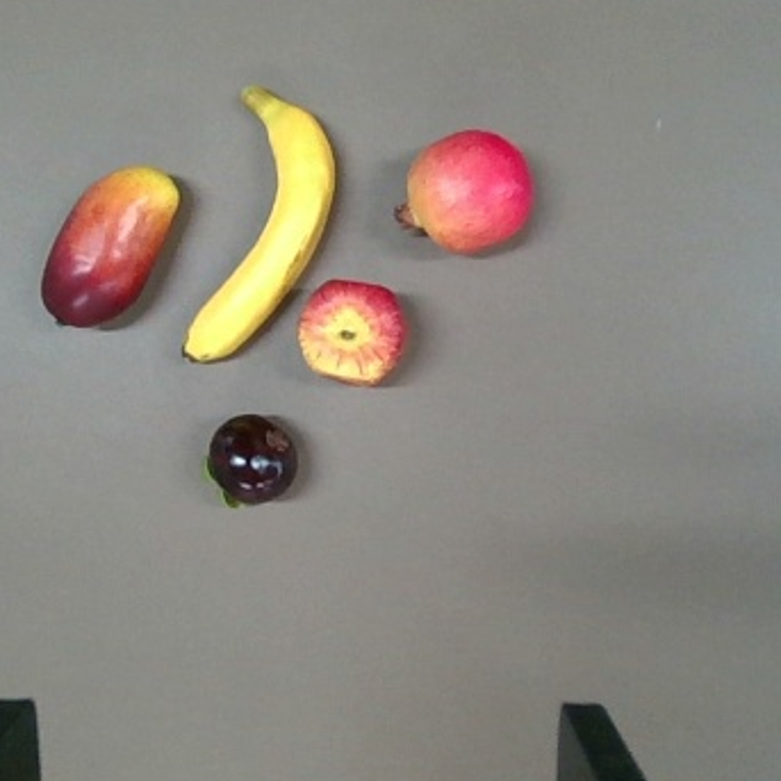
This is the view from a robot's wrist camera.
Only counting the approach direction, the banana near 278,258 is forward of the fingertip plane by 16.8 inches.
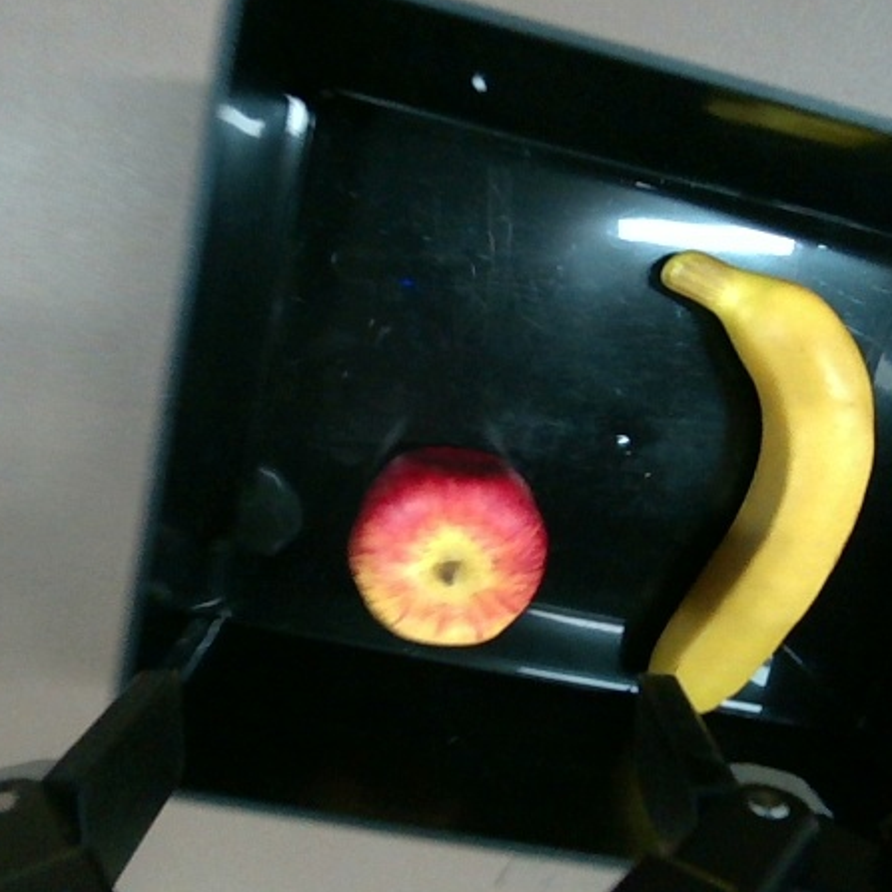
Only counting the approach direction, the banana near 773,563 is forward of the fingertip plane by 5.1 inches.
